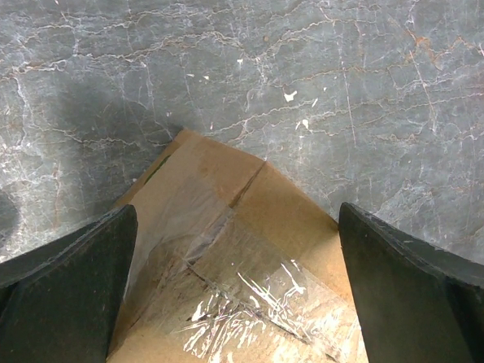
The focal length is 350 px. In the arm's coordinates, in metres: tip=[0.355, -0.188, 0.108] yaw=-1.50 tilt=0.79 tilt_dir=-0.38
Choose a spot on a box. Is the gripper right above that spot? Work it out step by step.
Box: at (240, 249)
Where the gripper would land: (236, 212)
Offset right in the image ≈ -0.005 m
Offset up in the image ≈ -0.009 m
Image right, in the arm's axes = (cos(yaw), sin(yaw)) = (cos(-1.50), sin(-1.50)) = (0.071, -0.997)
Image up, in the arm's axes = (-sin(yaw), cos(yaw)) = (0.997, 0.071)
Move = offset right × image right + offset up × image up = -0.005 × (0.071, -0.997) + (-0.009) × (0.997, 0.071) = (-0.009, 0.004) m
New position = tip + move = (0.355, -0.188) + (-0.009, 0.004) = (0.346, -0.184) m
Length of the move = √((-0.009)² + 0.004²) = 0.010 m
Lined up (within 0.02 m)? 0.010 < 0.02, so yes
